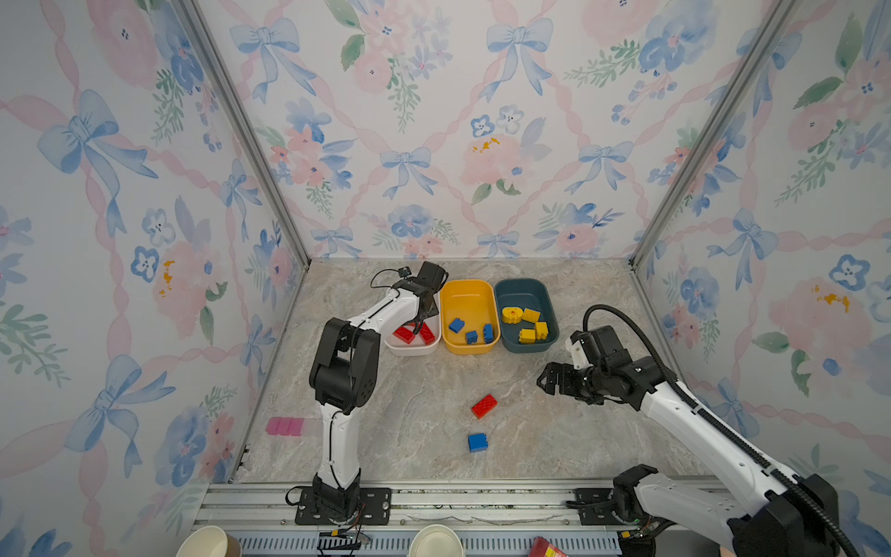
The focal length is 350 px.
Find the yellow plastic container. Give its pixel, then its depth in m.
(470, 317), 1.067 m
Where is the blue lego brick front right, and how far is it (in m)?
(458, 324), 1.048 m
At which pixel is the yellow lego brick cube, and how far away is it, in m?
(526, 335), 1.010 m
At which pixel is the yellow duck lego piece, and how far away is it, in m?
(511, 314), 1.045 m
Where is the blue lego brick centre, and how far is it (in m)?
(479, 442), 0.843 m
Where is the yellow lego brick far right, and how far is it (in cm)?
(541, 327), 102.0 cm
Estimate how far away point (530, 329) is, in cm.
101.4
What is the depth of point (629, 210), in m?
1.109
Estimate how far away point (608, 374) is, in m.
0.616
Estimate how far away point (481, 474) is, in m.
0.804
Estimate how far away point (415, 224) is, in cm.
115.6
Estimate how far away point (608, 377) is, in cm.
60.6
